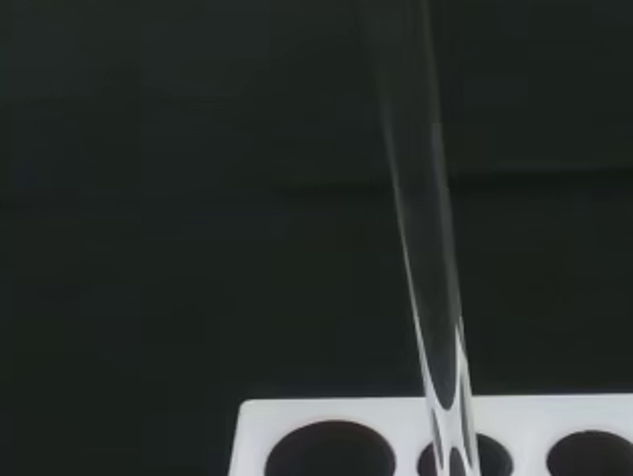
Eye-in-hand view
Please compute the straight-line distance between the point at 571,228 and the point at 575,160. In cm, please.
4.6 cm

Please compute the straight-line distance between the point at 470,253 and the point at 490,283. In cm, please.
2.0 cm

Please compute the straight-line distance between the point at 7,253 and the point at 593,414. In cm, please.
29.3 cm

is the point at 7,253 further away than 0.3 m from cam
yes

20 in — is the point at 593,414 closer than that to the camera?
yes

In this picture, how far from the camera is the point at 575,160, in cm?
51.1 cm

